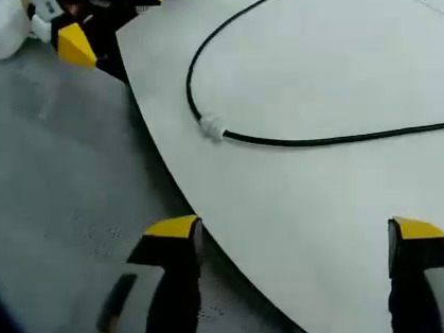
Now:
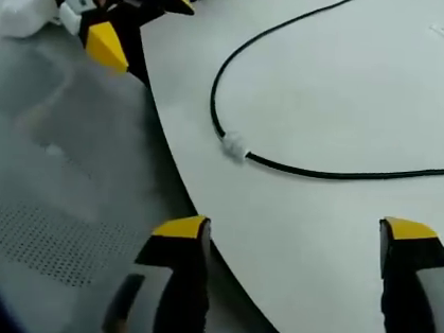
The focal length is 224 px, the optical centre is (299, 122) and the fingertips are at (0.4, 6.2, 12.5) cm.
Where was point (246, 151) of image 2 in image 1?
[222, 130]
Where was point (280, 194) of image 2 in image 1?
[259, 167]
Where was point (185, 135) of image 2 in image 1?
[166, 124]
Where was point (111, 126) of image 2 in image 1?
[98, 128]
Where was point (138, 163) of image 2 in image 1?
[130, 163]
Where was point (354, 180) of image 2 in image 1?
[331, 145]
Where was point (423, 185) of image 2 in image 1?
[404, 143]
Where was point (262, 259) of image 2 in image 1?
[249, 235]
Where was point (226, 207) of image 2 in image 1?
[211, 189]
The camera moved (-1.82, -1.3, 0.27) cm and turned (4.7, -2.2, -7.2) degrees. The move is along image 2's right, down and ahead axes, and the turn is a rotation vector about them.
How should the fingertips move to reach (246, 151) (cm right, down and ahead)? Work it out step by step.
In image 1: (222, 130)
Lens distortion: too large to triangulate
Depth ≈ 22.5 cm
Right of the camera ≈ -5.4 cm
Down from the camera ≈ 3.1 cm
Offset = (right, down, depth) − fingertips = (-5.4, 3.1, 22.5) − (0.4, 6.2, 12.5) = (-5.8, -3.1, 10.0) cm
Between the fingers? no
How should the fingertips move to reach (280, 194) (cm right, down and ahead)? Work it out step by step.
In image 1: (259, 167)
Lens distortion: small
With the camera's turn undone = (259, 167) rotated by (-4.7, 2.2, 7.2) degrees = (261, 181)
Parallax in x = 261 − 280 = -19 px
Pixels from centre = 261 − 299 = -38 px
Depth = (focal length × move right − pixels from centre × move ahead) ÷ parallax = (224 × (-1.82) − (-38) × 0.27) ÷ (-19) = (-407.68 − (-10.26)) ÷ (-19) = -397.42 ÷ (-19) = 20.9 cm
Right of the camera ≈ -1.8 cm
Down from the camera ≈ 7.0 cm
Offset = (right, down, depth) − fingertips = (-1.8, 7.0, 20.9) − (0.4, 6.2, 12.5) = (-2.2, 0.8, 8.4) cm
Between the fingers? no
